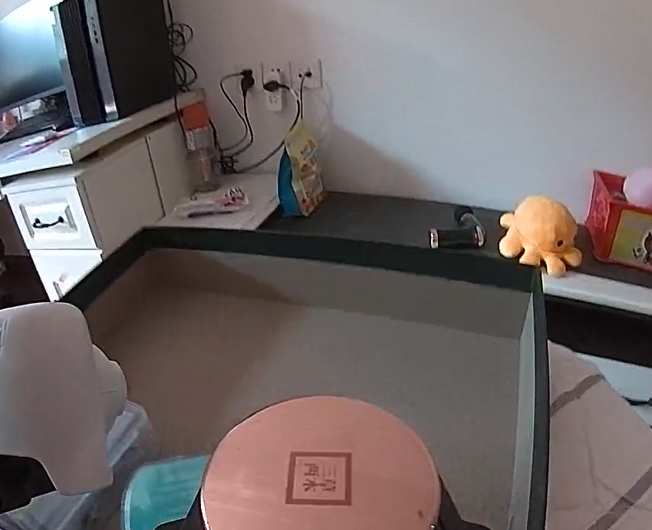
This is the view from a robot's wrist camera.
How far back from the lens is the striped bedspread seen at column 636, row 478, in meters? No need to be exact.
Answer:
0.18 meters
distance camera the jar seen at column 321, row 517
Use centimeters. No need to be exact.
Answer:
8 centimeters
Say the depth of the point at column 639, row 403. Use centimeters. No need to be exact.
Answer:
89 centimeters
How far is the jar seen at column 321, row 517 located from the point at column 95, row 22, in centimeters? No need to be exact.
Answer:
120 centimeters
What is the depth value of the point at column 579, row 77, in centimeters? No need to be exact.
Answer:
98 centimeters
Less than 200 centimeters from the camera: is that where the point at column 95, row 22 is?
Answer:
yes
